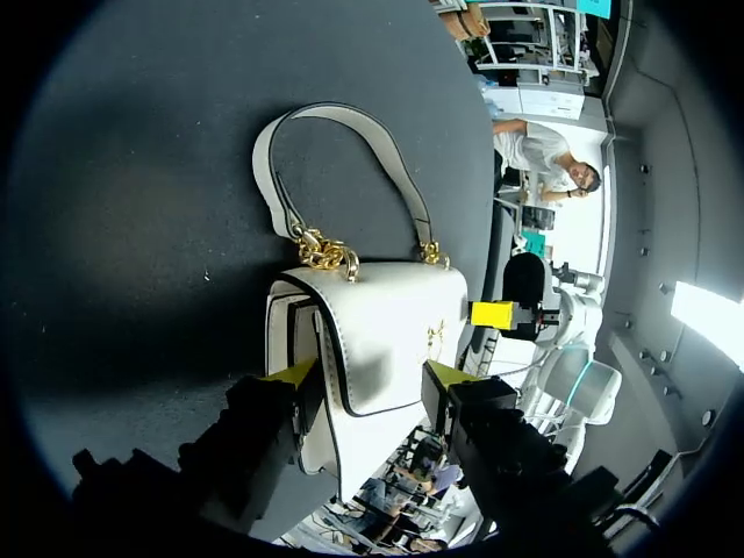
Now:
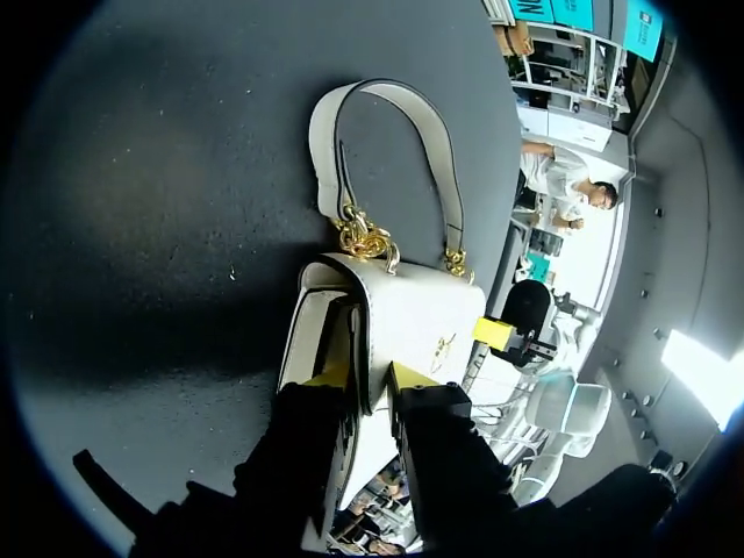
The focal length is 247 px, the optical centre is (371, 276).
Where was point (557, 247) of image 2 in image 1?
[550, 220]
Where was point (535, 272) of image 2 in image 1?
[532, 249]
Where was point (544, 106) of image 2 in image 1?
[514, 84]
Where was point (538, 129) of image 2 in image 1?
[512, 108]
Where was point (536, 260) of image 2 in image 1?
[531, 237]
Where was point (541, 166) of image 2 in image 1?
[517, 145]
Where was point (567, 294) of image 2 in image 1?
[566, 264]
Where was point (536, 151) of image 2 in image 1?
[510, 130]
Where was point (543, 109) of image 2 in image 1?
[513, 87]
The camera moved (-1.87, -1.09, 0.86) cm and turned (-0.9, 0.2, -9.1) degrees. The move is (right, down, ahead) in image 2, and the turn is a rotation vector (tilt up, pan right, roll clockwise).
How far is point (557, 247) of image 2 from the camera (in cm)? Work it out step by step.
Same point in image 1: (550, 220)
Lens distortion: too large to triangulate
Estimated depth ≈ 366.3 cm
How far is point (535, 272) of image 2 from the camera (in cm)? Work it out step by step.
Same point in image 1: (532, 249)
Lens distortion: too large to triangulate
Estimated depth ≈ 395.9 cm
